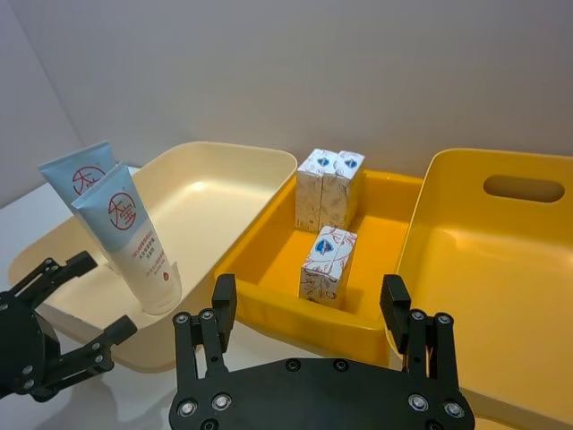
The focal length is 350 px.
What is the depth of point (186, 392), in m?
0.113
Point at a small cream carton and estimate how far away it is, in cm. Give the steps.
Pixel: (325, 270)
Edge pixels: (318, 302), (334, 227)
Size in the image = √((334 - 318)² + (302 - 227)²) = 77 px
Actual size ≈ 7.1 cm
Distance = focal length × actual size / size in the image = 350 × 7.1 / 77 = 32.3 cm
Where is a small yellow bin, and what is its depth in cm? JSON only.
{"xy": [486, 259], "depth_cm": 42.2}
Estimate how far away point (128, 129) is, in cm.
68.3
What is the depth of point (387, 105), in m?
0.430
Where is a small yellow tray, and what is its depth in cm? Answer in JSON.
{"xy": [265, 260], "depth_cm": 43.8}
